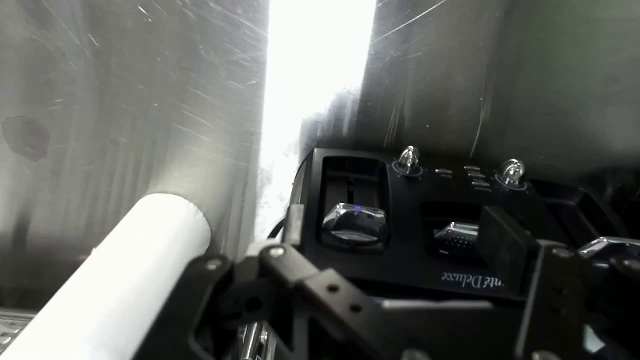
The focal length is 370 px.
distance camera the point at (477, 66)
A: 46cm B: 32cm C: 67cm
B: 32cm
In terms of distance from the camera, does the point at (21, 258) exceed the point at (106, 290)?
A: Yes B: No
A: Yes
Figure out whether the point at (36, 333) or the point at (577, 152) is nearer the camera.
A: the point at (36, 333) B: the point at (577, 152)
A: the point at (36, 333)
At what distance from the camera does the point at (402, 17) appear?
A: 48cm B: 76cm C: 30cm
C: 30cm
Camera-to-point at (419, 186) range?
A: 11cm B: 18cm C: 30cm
C: 30cm
